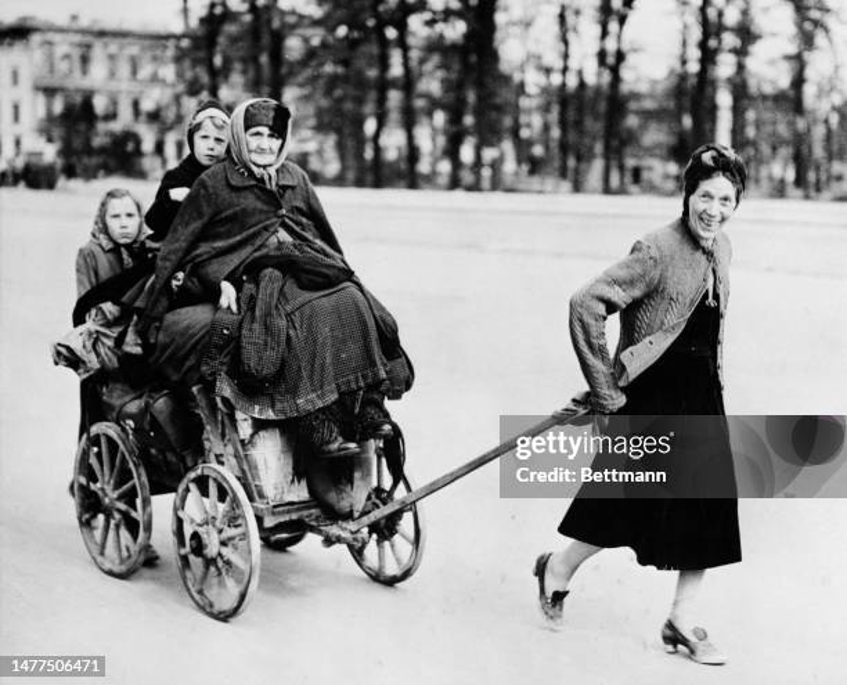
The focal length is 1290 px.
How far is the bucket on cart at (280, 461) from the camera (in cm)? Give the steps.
Edge pixels: (260, 429), (290, 502)
Physical size ≈ 25.1 cm
Size in pixels = sqrt((290 - 260)^2 + (502 - 429)^2) = 79 px
Distance from the camera = focal length * physical size / size in pixels = 1290 * 25.1 / 79 = 409.9 cm
